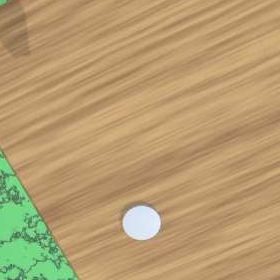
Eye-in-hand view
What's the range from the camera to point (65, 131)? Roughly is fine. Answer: From where the picture was taken, point (65, 131) is about 219 mm away.
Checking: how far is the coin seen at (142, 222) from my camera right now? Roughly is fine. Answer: The coin seen at (142, 222) sits 232 mm from the camera.
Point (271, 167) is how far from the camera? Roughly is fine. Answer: The image puts point (271, 167) at a depth of 226 mm.
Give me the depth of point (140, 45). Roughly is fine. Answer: By my estimate, point (140, 45) is 207 mm from the camera.
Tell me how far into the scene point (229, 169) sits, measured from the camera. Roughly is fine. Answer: From where the picture was taken, point (229, 169) is about 226 mm away.
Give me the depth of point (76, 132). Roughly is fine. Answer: Point (76, 132) sits 219 mm from the camera.
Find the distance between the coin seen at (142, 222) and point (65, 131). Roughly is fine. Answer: Point (65, 131) lies at a distance from the coin seen at (142, 222) of about 60 mm.
